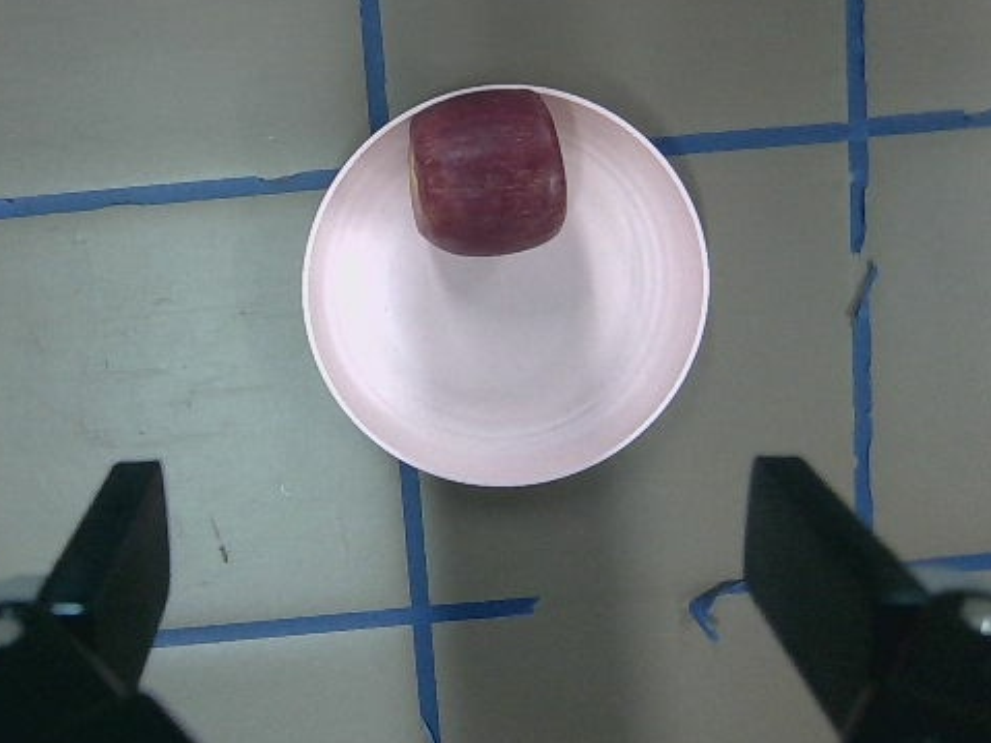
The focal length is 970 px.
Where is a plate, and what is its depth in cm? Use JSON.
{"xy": [516, 377], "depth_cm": 50.0}
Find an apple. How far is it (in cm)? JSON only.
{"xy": [485, 174], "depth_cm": 40.8}
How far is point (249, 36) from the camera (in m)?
0.478
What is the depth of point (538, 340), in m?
0.498
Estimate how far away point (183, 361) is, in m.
0.501
